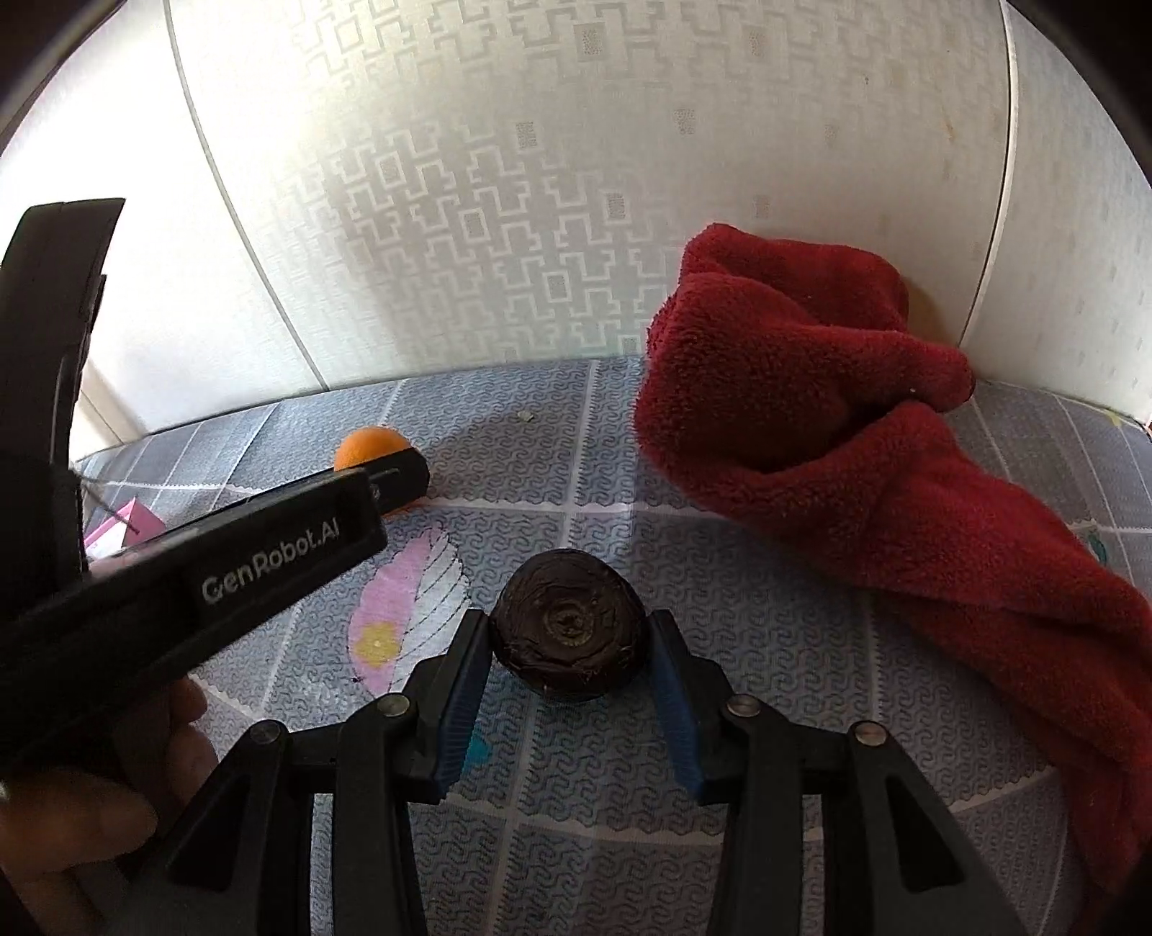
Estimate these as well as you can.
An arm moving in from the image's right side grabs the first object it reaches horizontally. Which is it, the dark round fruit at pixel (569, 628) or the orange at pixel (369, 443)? the dark round fruit
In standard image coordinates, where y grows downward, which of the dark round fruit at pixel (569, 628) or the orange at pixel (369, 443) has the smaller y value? the orange
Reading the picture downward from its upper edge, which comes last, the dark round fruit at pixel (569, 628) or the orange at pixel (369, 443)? the dark round fruit
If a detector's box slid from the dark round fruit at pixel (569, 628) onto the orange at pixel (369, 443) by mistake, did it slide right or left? left
